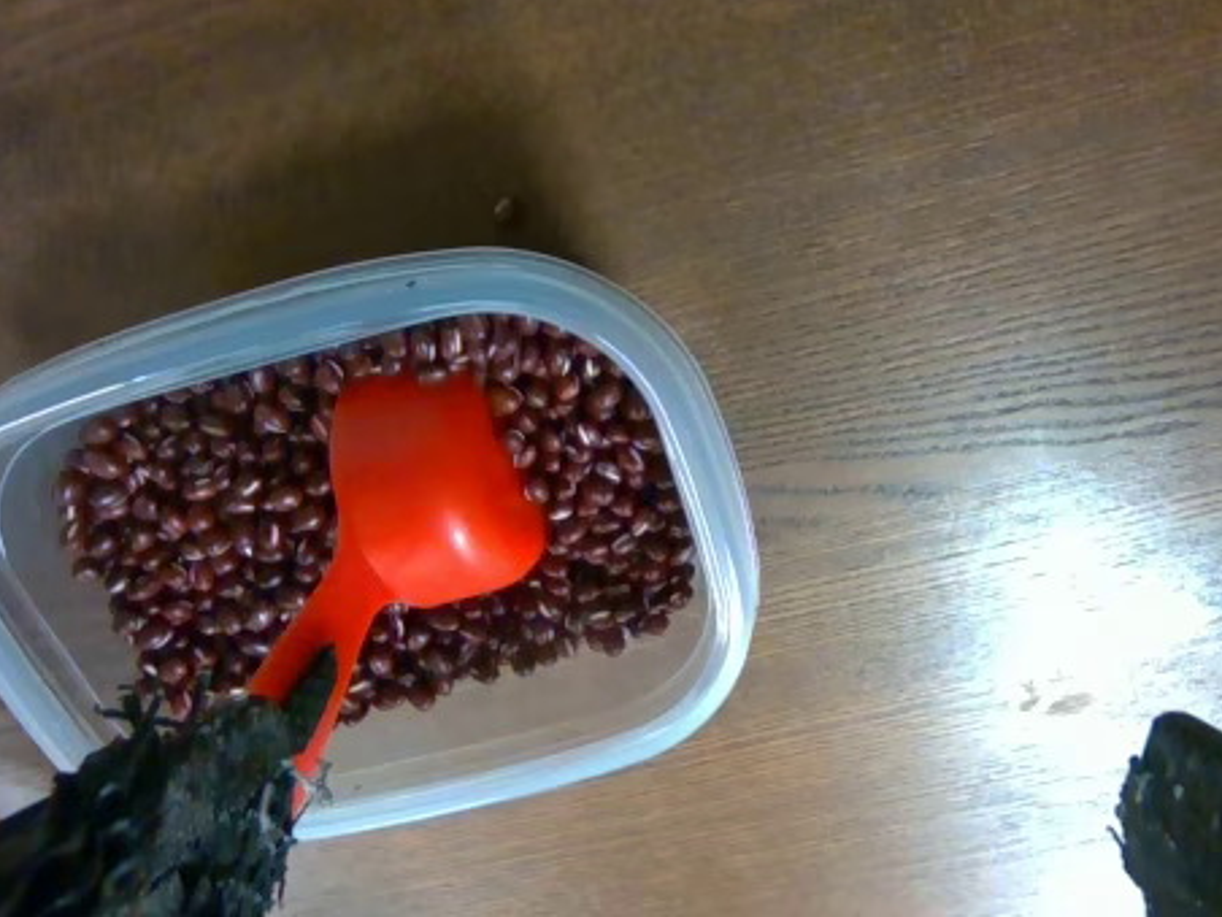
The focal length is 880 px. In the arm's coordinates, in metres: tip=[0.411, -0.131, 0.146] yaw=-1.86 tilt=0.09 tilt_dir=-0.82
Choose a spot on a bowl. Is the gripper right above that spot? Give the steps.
Bowl: at (523, 737)
Going straight down, the gripper lands at: (705, 466)
Gap right in the picture ≈ -0.043 m
Gap up in the picture ≈ -0.073 m
Picture right, in the arm's axes = (cos(yaw), sin(yaw)) = (cos(-1.86), sin(-1.86)) = (-0.285, -0.958)
Picture up, in the arm's axes = (-sin(yaw), cos(yaw)) = (0.958, -0.285)
Move = gap right × picture right + gap up × picture up = -0.043 × (-0.285, -0.958) + (-0.073) × (0.958, -0.285) = (-0.058, 0.062) m
Target = tip + move = (0.411, -0.131) + (-0.058, 0.062) = (0.353, -0.069) m
Length of the move = √((-0.058)² + 0.062²) = 0.085 m
Lined up (within 0.02 m)? 0.085 ≥ 0.02, so no
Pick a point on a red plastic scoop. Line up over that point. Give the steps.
Red plastic scoop: at (439, 542)
Going straight down, the gripper lands at: (705, 466)
Gap right in the picture ≈ -0.055 m
Gap up in the picture ≈ -0.021 m
Picture right, in the arm's axes = (cos(yaw), sin(yaw)) = (cos(-1.86), sin(-1.86)) = (-0.285, -0.958)
Picture up, in the arm's axes = (-sin(yaw), cos(yaw)) = (0.958, -0.285)
Move = gap right × picture right + gap up × picture up = -0.055 × (-0.285, -0.958) + (-0.021) × (0.958, -0.285) = (-0.004, 0.059) m
Target = tip + move = (0.411, -0.131) + (-0.004, 0.059) = (0.407, -0.072) m
Length of the move = √((-0.004)² + 0.059²) = 0.059 m
Lined up before moving (within 0.02 m)? 0.059 ≥ 0.02, so no
